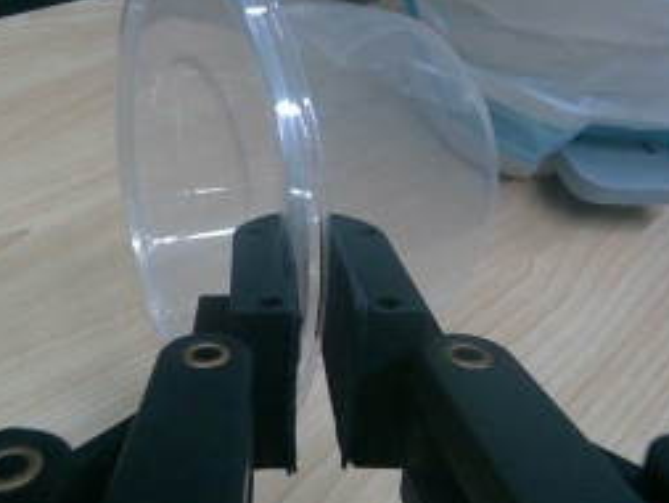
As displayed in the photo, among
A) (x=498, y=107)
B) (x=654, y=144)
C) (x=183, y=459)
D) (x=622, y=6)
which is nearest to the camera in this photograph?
(x=183, y=459)

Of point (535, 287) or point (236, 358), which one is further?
point (535, 287)

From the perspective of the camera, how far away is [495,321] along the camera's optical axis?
0.259m

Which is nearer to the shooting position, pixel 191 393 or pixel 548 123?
pixel 191 393

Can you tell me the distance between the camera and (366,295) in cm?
8.3

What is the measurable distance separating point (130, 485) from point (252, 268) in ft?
0.146

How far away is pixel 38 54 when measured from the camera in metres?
0.335

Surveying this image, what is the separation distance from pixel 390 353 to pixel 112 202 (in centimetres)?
21.9

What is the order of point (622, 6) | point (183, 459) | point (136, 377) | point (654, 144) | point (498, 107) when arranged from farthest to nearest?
point (654, 144)
point (498, 107)
point (622, 6)
point (136, 377)
point (183, 459)

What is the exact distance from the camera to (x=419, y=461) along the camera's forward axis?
7.9 centimetres

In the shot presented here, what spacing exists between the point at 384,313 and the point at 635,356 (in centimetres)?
22.0

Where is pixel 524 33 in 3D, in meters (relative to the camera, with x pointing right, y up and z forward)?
(0.080, 0.094, 0.259)

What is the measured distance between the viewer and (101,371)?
20.7cm

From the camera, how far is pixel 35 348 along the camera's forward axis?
208 mm

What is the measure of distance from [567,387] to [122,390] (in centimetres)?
17.4

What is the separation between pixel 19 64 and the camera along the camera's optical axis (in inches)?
12.80

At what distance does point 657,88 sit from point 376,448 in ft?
0.798

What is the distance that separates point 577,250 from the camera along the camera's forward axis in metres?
0.300

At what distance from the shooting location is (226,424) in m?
0.061

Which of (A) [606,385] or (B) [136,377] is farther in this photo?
(A) [606,385]

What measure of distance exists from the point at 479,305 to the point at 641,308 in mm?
76

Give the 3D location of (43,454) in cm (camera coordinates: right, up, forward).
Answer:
(-3.0, -2.1, 5.5)

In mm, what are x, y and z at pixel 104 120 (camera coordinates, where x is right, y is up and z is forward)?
(-127, 73, 304)
